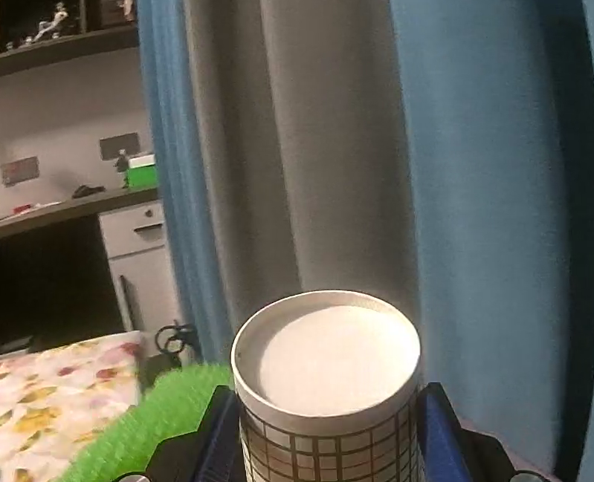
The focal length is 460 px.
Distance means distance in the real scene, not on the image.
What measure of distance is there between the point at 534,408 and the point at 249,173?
334 mm

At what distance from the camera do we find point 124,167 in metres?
1.839

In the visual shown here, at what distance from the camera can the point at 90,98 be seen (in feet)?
5.765

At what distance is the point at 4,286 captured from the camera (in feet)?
4.886

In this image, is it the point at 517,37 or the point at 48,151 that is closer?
the point at 517,37

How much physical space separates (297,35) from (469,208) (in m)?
0.199

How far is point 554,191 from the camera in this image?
0.688ft

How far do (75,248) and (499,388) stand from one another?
1496 mm

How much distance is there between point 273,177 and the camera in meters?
0.451

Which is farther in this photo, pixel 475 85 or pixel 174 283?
pixel 174 283

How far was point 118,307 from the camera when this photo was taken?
4.750 feet

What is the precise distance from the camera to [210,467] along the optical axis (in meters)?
0.086

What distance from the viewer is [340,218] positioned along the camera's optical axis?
0.374m

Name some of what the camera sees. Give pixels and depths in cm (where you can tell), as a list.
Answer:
- green sleeve [137, 434]
- checked cup [330, 456]: 10.4 cm

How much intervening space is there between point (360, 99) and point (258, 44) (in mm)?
146

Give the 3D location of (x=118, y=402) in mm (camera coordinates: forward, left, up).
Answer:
(453, 197, -170)

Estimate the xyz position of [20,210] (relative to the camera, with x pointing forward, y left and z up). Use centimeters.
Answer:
(169.1, 116.6, 15.5)

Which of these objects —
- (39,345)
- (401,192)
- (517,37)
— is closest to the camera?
(517,37)
